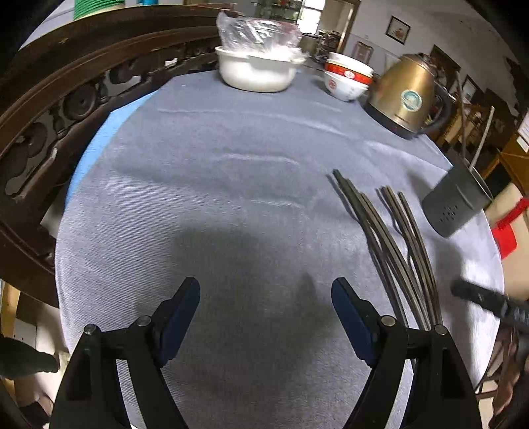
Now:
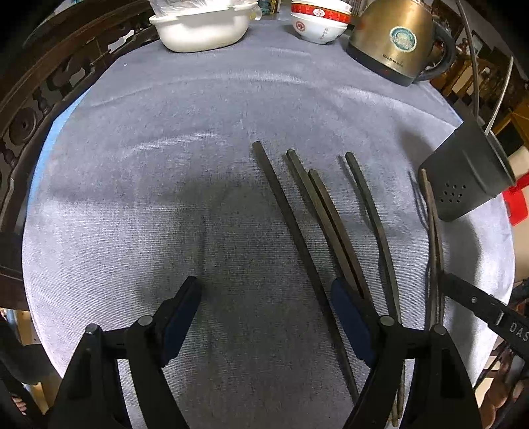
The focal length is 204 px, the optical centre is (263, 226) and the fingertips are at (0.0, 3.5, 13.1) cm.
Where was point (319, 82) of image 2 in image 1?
[352, 134]
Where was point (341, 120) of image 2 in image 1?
[370, 164]
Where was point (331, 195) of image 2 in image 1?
[375, 212]
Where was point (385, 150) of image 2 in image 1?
[401, 187]
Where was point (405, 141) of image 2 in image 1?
[413, 182]
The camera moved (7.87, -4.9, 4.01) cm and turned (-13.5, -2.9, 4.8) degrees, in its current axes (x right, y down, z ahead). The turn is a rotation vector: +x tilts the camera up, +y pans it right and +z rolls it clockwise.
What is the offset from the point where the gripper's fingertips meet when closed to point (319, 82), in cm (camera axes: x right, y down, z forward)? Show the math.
In image 1: (352, 134)
Lens distortion: too large to triangulate
Estimated depth ≈ 20.7 cm
Right of the camera ≈ 7.3 cm
Down from the camera ≈ -18.7 cm
From the fingertips = (right, down, depth) − fingertips = (7.3, -18.7, 20.7) − (0.0, 3.5, 13.1) = (7.3, -22.2, 7.6) cm
Between the fingers? no
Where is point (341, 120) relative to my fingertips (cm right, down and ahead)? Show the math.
In image 1: (370, 164)
Lens distortion: too large to triangulate
Estimated depth ≈ 18.2 cm
Right of the camera ≈ 8.1 cm
Down from the camera ≈ -11.2 cm
From the fingertips = (right, down, depth) − fingertips = (8.1, -11.2, 18.2) − (0.0, 3.5, 13.1) = (8.1, -14.7, 5.1) cm
Between the fingers? no
